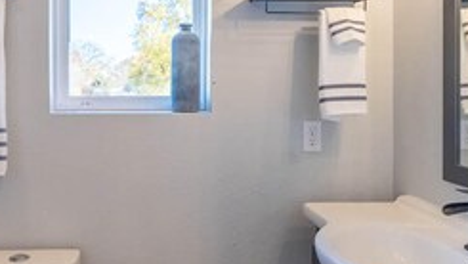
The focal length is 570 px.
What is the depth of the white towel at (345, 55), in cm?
189.3
